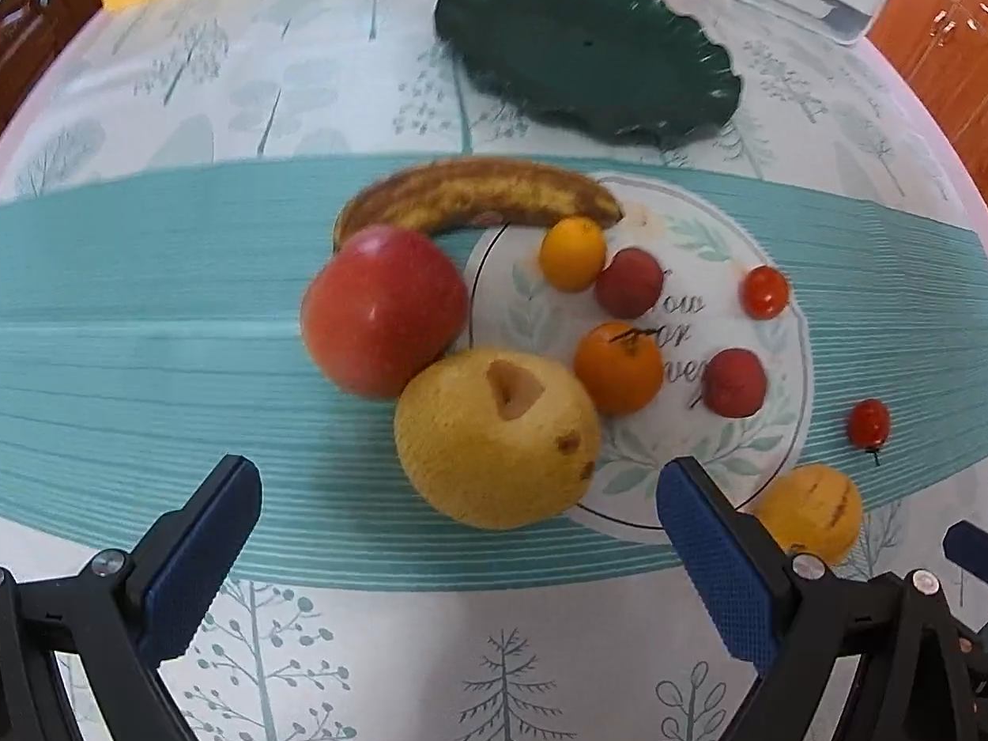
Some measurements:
[request] With y measured upward from the image's bottom edge, is the y of the red apple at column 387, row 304 greater than the y of the yellow pear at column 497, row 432?
[reply] Yes.
[request] If the screen darkens row by row starting at the bottom, which of the red apple or the yellow pear goes dark first?
[reply] The yellow pear.
